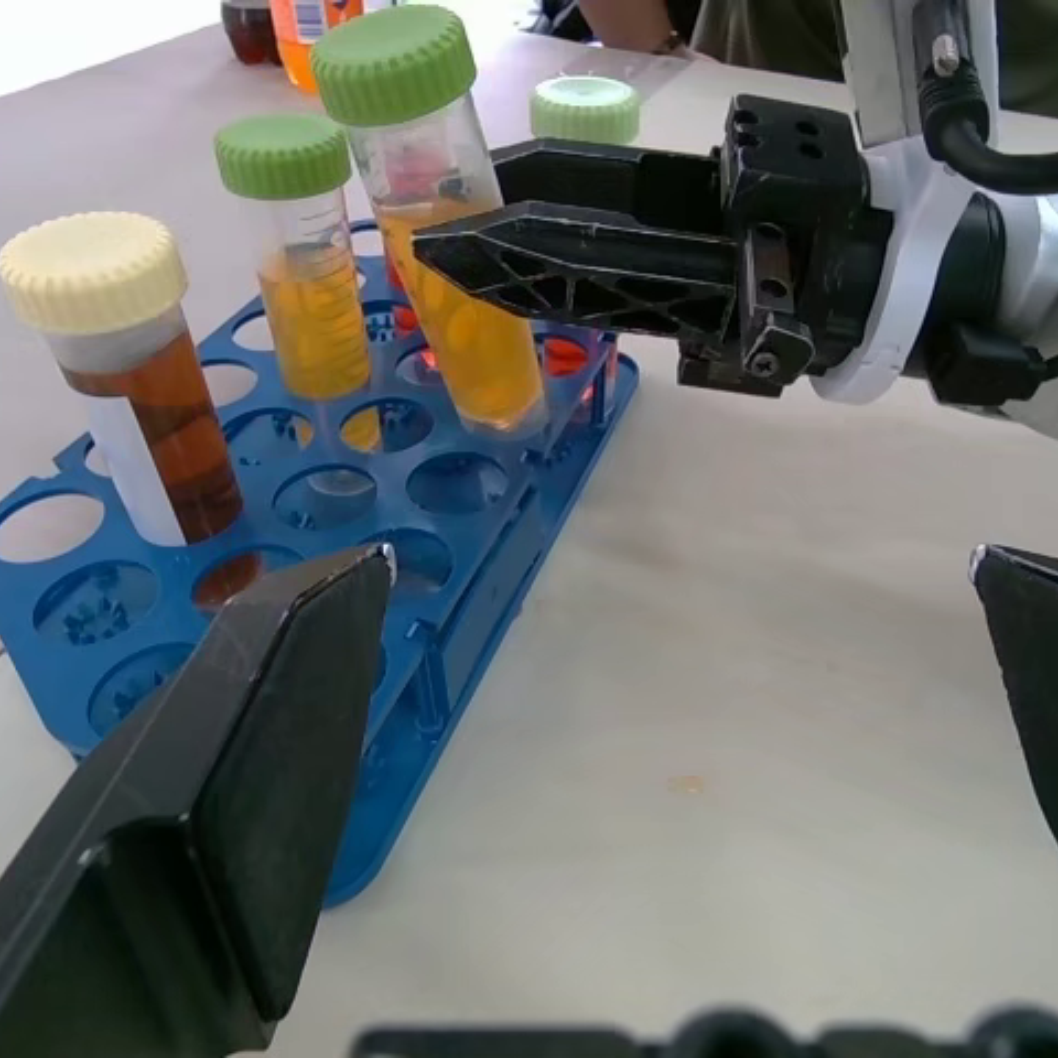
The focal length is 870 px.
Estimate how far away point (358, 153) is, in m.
0.21
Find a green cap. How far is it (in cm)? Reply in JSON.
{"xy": [397, 65], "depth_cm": 18.6}
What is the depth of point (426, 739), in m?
0.23
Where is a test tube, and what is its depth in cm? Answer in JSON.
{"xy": [98, 281], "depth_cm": 17.9}
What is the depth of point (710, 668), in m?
0.26
